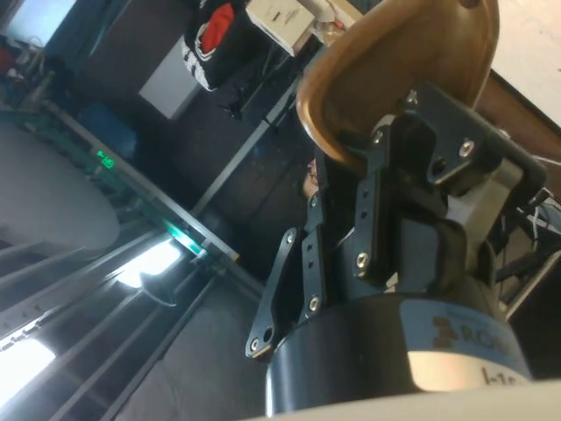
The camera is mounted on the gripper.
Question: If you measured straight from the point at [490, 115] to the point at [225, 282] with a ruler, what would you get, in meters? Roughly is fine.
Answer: About 4.04 m

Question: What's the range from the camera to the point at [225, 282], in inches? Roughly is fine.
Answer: About 193 in

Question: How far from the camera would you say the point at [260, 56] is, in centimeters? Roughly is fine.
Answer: About 432 cm

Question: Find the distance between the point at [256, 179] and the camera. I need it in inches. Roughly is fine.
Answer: About 193 in

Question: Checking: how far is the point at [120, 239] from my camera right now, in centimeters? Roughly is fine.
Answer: About 440 cm

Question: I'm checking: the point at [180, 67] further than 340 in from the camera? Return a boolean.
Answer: False

